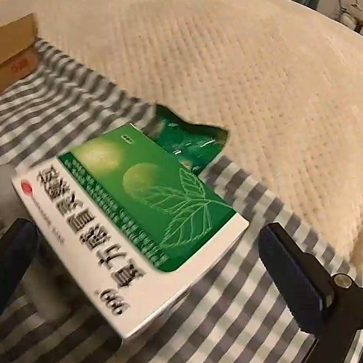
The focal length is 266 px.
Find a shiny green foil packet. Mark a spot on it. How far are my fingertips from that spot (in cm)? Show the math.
Where the fingertips would meet: pixel (151, 218), depth ≈ 12.9 cm
Shiny green foil packet: pixel (188, 138), depth ≈ 20.1 cm
Forward = object depth - fingertip depth = 20.1 - 12.9 = 7.2 cm
Right of the fingertips ≈ 2.9 cm
Down from the fingertips ≈ -4.1 cm
Distance = √(forward² + right² + down²) = √(7.2² + 2.9² + (-4.1)²) = 8.8 cm
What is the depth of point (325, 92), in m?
0.24
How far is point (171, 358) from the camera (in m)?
0.12
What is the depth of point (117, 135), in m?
0.15
